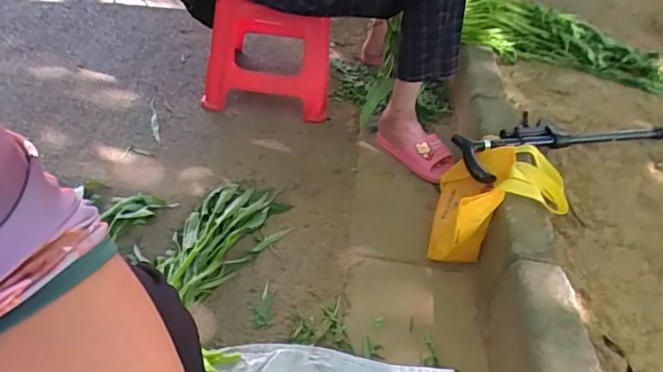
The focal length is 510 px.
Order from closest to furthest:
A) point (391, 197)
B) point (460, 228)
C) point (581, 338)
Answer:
1. point (581, 338)
2. point (460, 228)
3. point (391, 197)

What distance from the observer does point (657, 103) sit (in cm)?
126.2

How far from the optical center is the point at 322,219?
103.3cm

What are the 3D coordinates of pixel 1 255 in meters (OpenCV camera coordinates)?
(-0.142, 0.030, 0.221)

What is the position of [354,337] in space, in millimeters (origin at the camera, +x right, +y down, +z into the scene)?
(38, 249, 839)

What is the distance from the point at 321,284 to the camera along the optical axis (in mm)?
912

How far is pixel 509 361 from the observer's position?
0.764m

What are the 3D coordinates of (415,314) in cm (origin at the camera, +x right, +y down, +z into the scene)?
(14.5, 22.3, 88.5)

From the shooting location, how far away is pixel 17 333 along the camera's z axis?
0.738 feet

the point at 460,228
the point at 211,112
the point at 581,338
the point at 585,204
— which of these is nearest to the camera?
the point at 581,338

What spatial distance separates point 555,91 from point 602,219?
452mm

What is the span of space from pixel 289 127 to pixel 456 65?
0.404 meters

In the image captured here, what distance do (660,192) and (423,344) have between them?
1.989 feet

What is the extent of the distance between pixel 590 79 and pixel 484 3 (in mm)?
354

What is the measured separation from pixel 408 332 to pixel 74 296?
2.301 feet

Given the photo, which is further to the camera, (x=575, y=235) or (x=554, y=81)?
(x=554, y=81)

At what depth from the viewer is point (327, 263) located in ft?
3.118

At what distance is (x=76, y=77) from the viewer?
49.46 inches

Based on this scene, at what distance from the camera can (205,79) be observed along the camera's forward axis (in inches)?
50.34

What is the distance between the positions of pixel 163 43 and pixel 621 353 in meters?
1.282

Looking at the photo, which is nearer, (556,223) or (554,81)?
(556,223)

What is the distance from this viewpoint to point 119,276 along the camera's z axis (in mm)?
259

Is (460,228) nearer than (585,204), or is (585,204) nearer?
(460,228)
